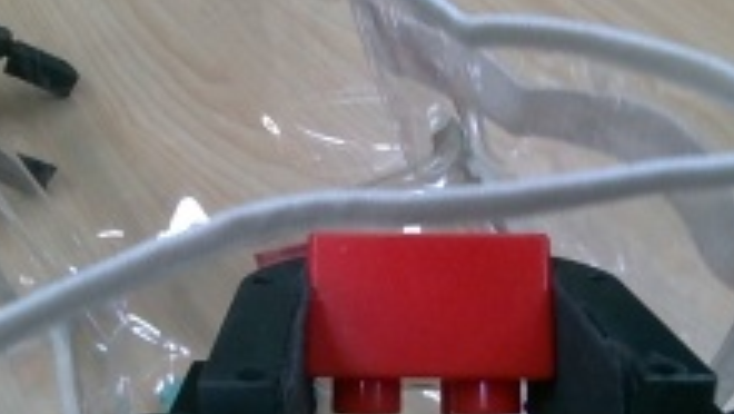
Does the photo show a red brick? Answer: yes
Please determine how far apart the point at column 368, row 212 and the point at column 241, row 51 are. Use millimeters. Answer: It comes to 350 mm.
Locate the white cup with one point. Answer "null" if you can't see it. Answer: null
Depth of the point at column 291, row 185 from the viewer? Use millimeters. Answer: The point at column 291, row 185 sits about 412 mm away.
